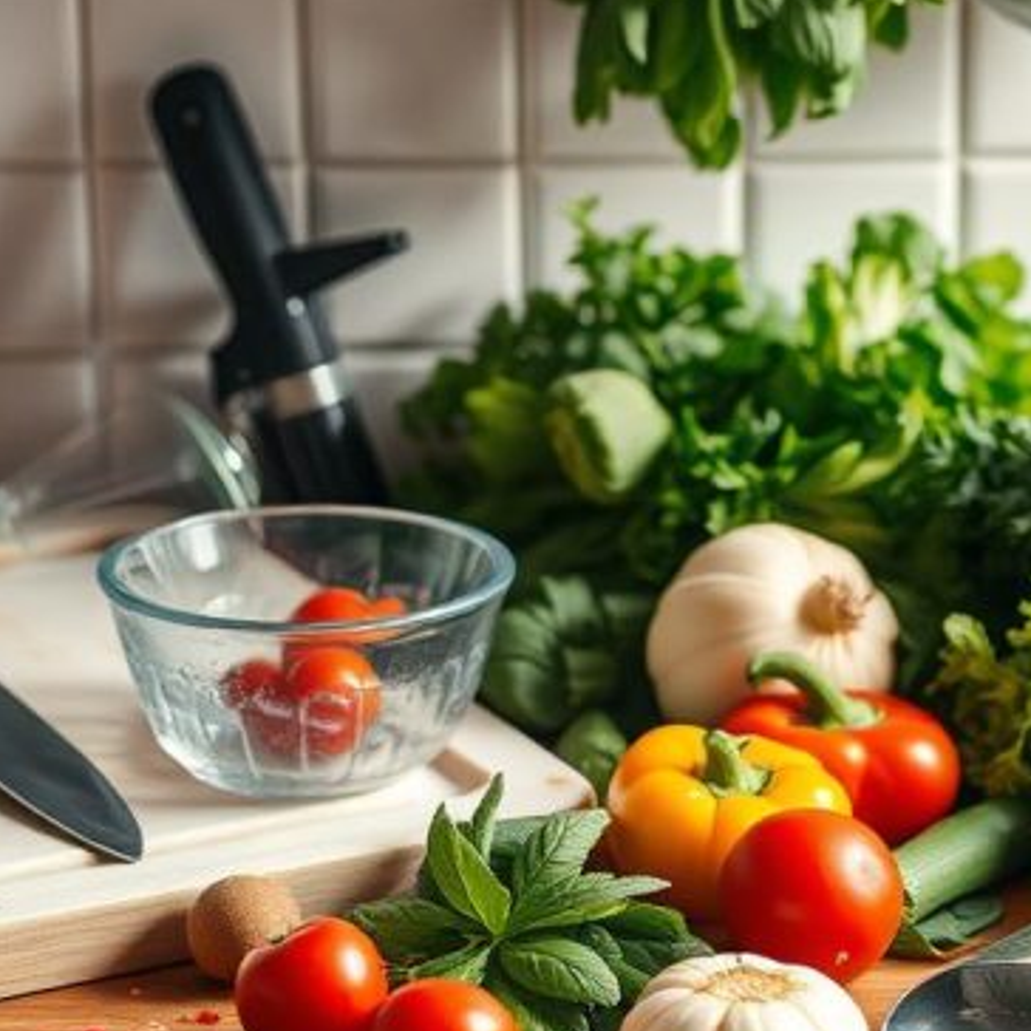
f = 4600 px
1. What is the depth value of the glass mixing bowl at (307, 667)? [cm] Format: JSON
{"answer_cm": 142.2}
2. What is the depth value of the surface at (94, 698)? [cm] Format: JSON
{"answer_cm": 153.6}
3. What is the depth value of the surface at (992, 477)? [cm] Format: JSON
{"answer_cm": 155.4}
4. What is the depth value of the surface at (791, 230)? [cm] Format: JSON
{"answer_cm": 168.6}
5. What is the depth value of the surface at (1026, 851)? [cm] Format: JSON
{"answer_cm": 148.0}
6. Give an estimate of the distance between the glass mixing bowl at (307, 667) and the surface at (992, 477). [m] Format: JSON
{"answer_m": 0.262}
